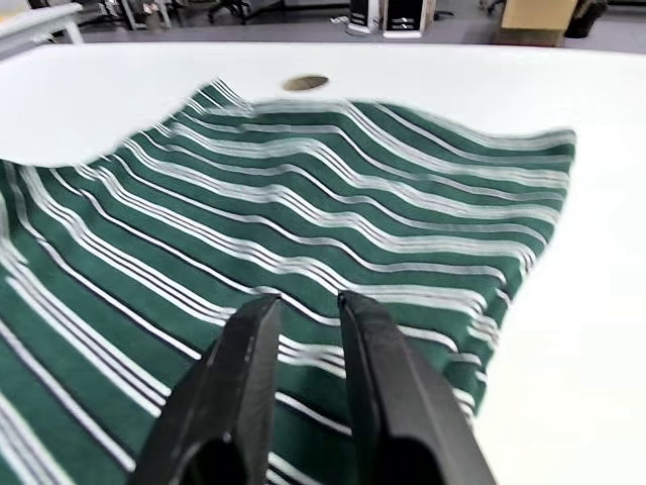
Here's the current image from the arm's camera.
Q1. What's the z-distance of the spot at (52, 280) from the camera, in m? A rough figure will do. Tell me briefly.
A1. In this image, the depth of the spot at (52, 280) is roughly 0.17 metres.

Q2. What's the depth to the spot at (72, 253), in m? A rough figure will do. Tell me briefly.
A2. The distance from the camera to the spot at (72, 253) is 0.18 metres.

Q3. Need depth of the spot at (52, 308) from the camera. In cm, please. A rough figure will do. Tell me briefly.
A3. Along the camera's viewing axis, the spot at (52, 308) is 16 centimetres out.

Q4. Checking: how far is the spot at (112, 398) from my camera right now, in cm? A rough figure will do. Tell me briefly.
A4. Along the camera's viewing axis, the spot at (112, 398) is 13 centimetres out.

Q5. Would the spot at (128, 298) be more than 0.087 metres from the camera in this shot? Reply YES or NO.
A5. YES

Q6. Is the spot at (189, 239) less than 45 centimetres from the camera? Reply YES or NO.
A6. YES

